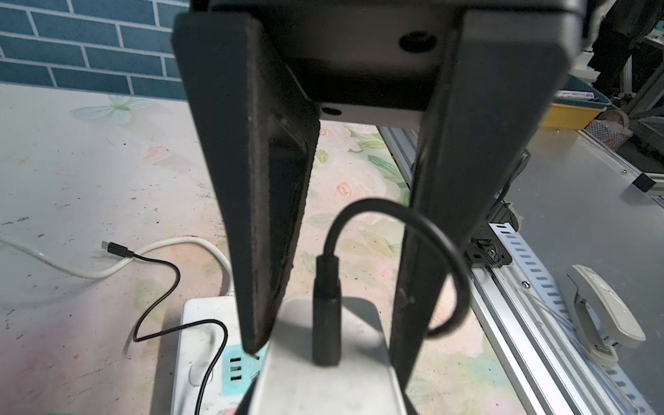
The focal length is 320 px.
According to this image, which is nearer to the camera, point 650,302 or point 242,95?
point 242,95

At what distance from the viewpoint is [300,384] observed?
71 millimetres

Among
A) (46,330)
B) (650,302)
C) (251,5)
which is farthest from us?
(650,302)

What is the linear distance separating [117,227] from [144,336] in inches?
5.25

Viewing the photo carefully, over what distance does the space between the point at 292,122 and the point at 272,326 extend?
0.056m

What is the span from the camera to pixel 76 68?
54.6cm

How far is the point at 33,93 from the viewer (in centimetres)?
48.3

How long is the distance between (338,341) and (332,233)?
0.025 m

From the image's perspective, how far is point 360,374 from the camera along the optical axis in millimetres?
75

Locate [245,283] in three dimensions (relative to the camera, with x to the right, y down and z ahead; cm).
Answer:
(-2.2, 1.8, 8.1)

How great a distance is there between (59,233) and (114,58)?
1.201ft

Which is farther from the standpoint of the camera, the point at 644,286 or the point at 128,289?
the point at 644,286

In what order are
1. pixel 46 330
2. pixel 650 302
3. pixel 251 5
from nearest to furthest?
pixel 251 5, pixel 46 330, pixel 650 302

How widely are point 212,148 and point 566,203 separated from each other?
662mm

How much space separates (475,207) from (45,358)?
1.083 feet

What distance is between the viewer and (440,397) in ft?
0.956

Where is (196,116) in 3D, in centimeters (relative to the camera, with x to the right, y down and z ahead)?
(-3.1, -1.9, 7.2)

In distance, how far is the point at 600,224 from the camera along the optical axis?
0.547 m

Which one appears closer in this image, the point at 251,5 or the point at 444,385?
the point at 251,5

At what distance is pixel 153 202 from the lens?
0.378 m

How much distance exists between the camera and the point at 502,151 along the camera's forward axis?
0.197ft

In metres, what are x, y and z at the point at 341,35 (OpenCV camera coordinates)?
(0.002, -0.035, 0.069)

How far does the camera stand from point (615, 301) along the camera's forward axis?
354mm
